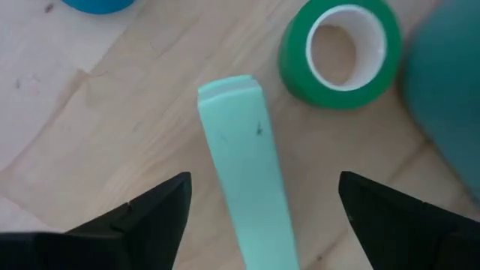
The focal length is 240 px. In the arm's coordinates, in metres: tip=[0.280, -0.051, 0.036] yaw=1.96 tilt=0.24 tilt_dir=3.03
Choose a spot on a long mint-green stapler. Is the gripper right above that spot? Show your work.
Long mint-green stapler: pixel (244, 172)
Going straight down, the gripper lands at: (264, 179)
Gap right in the picture ≈ -0.010 m
Gap up in the picture ≈ 0.005 m
Picture right, in the arm's axes = (cos(yaw), sin(yaw)) = (cos(1.96), sin(1.96)) = (-0.379, 0.925)
Picture up, in the arm's axes = (-sin(yaw), cos(yaw)) = (-0.925, -0.379)
Move = gap right × picture right + gap up × picture up = -0.010 × (-0.379, 0.925) + 0.005 × (-0.925, -0.379) = (-0.001, -0.011) m
Target = tip + move = (0.280, -0.051) + (-0.001, -0.011) = (0.279, -0.062) m
Length of the move = √((-0.001)² + (-0.011)²) = 0.011 m
Lined up (within 0.02 m)? 0.011 < 0.02, so yes
